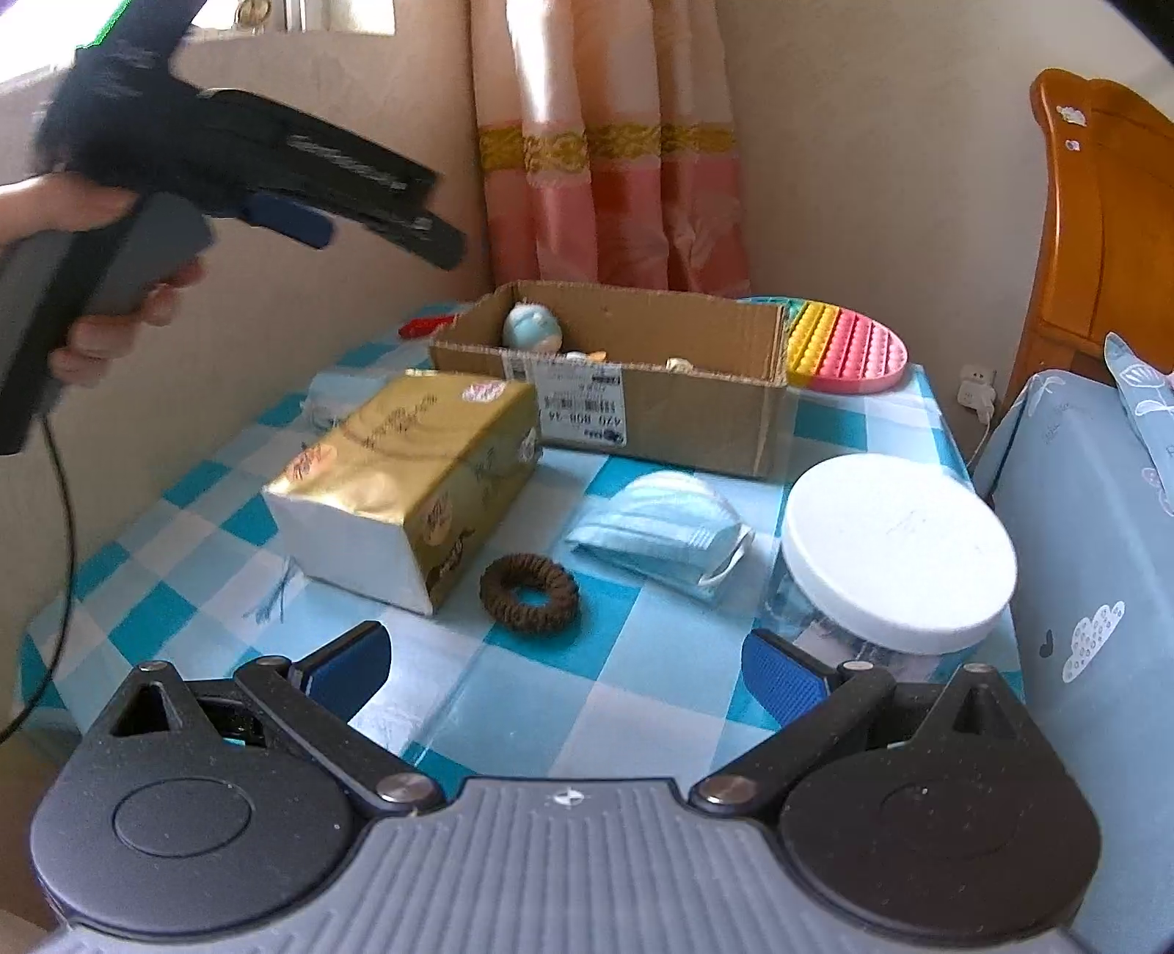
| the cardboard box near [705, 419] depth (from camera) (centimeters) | 30.5 |
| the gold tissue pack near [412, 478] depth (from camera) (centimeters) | 24.0 |
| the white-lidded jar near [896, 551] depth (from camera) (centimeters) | 16.9 |
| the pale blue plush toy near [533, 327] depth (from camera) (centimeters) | 40.9 |
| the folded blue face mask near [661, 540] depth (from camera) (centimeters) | 24.1 |
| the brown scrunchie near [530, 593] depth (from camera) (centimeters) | 26.2 |
